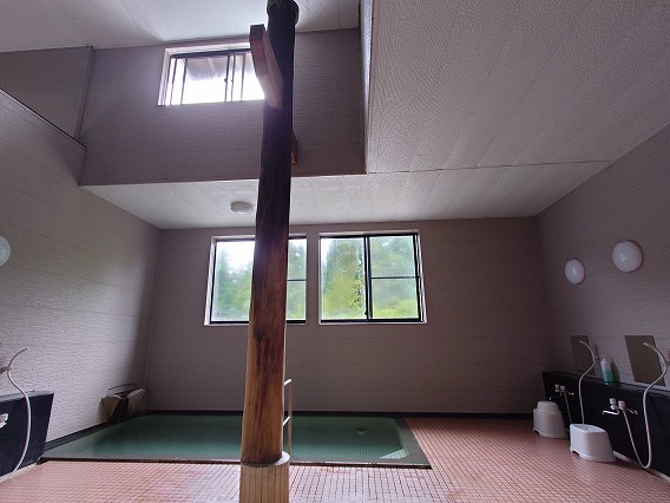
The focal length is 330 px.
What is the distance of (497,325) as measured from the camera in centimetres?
372

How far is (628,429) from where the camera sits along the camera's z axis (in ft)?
7.59

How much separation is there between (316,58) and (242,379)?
3.58 meters

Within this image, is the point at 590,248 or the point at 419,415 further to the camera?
the point at 419,415

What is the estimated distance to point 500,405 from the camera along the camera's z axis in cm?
356

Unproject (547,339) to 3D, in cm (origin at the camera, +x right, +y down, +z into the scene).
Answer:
(234, 97, 364)

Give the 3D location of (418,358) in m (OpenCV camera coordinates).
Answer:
(0.94, 1.21, 3.72)

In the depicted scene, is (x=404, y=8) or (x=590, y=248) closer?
(x=404, y=8)

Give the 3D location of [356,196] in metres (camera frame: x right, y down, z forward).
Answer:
(0.22, -0.56, 3.34)

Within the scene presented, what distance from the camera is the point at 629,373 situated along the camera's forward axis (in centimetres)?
256

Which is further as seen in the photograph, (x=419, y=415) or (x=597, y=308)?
(x=419, y=415)

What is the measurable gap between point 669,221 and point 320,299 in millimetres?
3048

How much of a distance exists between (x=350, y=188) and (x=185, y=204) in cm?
176

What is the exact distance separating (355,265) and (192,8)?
3134 mm

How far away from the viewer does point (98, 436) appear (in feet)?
9.58

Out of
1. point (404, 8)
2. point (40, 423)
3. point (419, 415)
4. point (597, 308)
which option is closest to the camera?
point (404, 8)

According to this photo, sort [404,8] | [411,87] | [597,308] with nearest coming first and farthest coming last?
[404,8] < [411,87] < [597,308]

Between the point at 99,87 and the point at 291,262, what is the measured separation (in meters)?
2.73

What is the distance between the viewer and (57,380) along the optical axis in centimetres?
268

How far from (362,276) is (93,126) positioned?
3227 mm

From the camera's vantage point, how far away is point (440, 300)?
383 centimetres

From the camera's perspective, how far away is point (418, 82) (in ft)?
6.01

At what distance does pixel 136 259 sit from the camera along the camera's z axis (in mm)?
3732
